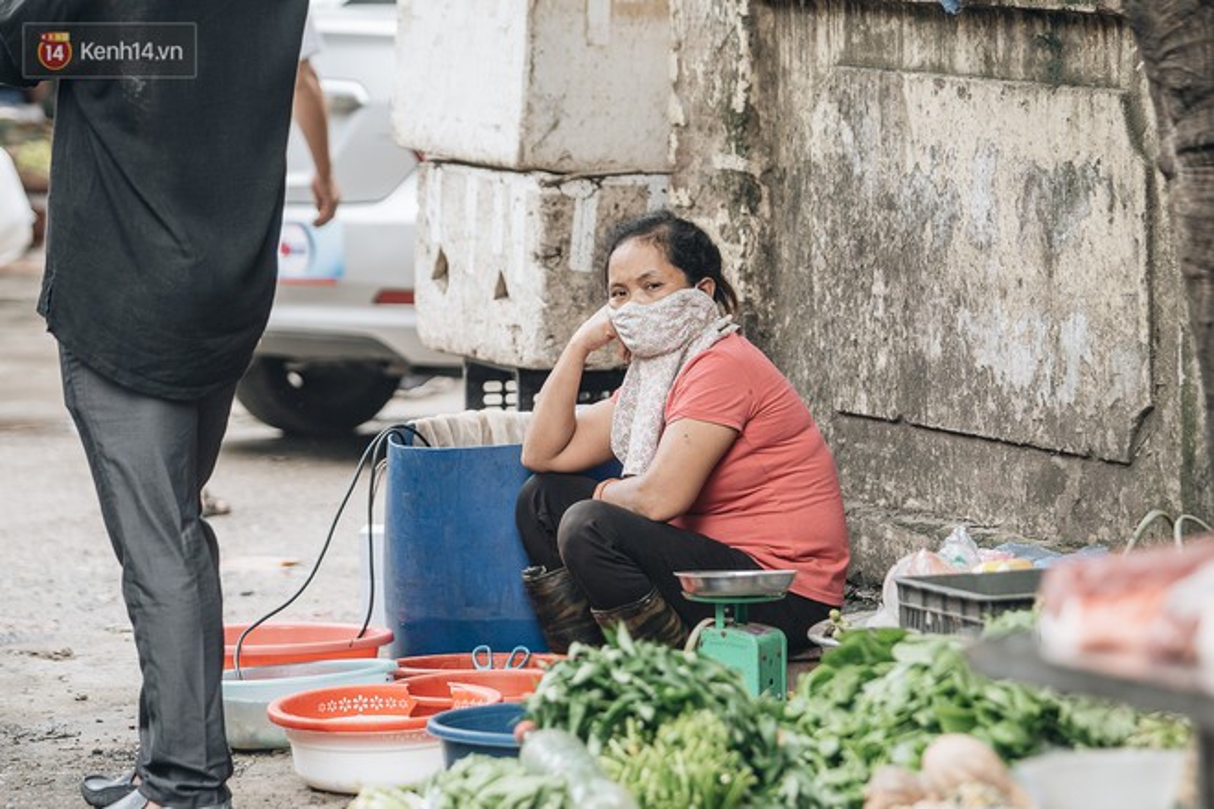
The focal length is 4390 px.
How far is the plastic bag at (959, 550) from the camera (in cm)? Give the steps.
Opposite edges: (946, 536), (976, 566)
Physical span ≈ 9.3 cm
Apparent span = √((976 - 946)² + (566 - 536)²) = 42 px
Depth = focal length × physical span / apparent span = 4390 × 9.3 / 42 = 972.1 cm
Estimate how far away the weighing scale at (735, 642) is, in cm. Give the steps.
Opposite edges: (756, 569), (756, 697)
Physical span ≈ 25.6 cm
Apparent span = 697 - 569 = 128 px
Depth = focal length × physical span / apparent span = 4390 × 25.6 / 128 = 878.0 cm
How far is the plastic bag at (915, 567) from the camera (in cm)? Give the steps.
Opposite edges: (938, 553), (868, 624)
Physical span ≈ 21.1 cm
Apparent span = √((938 - 868)² + (624 - 553)²) = 100 px
Depth = focal length × physical span / apparent span = 4390 × 21.1 / 100 = 926.3 cm
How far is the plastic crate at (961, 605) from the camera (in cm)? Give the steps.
Opposite edges: (898, 608), (1035, 598)
Physical span ≈ 24.5 cm
Apparent span = √((1035 - 898)² + (608 - 598)²) = 137 px
Depth = focal length × physical span / apparent span = 4390 × 24.5 / 137 = 785.1 cm
